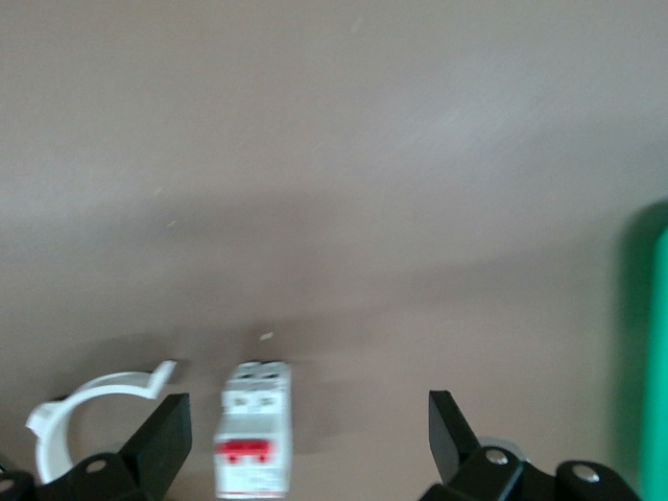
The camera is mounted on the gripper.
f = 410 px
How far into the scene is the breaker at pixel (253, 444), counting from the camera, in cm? Around 23.7 cm
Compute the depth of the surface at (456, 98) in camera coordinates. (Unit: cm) Around 26.9 cm
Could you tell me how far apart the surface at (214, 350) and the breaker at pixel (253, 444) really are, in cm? Around 8.2 cm
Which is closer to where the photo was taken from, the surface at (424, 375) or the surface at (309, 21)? The surface at (309, 21)
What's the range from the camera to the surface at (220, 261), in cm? Around 28.3 cm
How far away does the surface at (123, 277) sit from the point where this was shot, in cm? Around 28.3 cm
